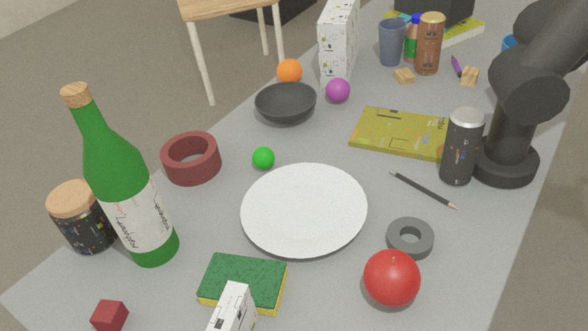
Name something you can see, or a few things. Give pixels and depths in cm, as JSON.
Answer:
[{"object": "block", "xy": [404, 76], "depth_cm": 95.9}, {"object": "jar", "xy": [80, 217], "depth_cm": 63.0}, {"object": "bottle", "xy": [121, 183], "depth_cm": 54.0}, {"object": "pencil", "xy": [422, 189], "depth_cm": 71.4}]

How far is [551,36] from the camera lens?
563mm

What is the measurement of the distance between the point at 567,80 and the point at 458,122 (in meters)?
0.462

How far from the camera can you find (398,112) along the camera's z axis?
0.869m

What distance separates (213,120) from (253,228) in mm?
1401

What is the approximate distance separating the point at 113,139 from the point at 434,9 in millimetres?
863

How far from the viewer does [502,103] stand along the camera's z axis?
24.28 inches

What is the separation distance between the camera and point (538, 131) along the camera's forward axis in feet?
2.637

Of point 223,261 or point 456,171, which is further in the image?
point 456,171

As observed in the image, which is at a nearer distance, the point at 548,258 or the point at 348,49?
the point at 348,49

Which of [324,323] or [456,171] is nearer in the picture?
[324,323]

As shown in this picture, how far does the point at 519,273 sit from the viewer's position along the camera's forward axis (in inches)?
50.09

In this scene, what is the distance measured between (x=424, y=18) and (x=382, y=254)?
1.900ft

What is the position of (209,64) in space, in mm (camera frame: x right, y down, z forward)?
(-483, -577, 2422)

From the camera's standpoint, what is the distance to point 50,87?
240.2 cm

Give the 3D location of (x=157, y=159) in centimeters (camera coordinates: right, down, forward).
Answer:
(-59.3, -2.7, 183.6)

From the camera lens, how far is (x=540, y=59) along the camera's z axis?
1.897ft

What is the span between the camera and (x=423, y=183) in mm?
733
